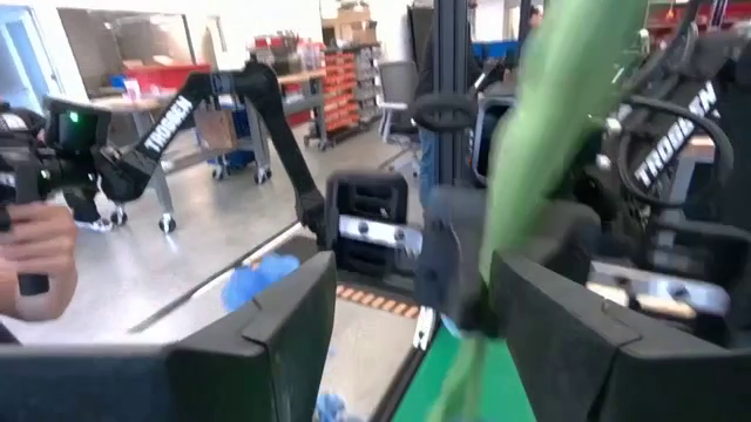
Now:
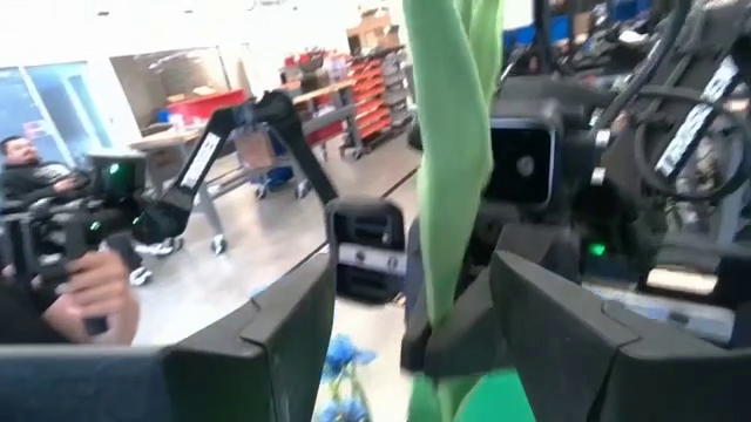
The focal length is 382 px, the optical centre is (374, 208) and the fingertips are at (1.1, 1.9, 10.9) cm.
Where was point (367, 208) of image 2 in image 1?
[380, 176]
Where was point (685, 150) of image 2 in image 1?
[664, 163]
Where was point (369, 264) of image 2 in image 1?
[372, 237]
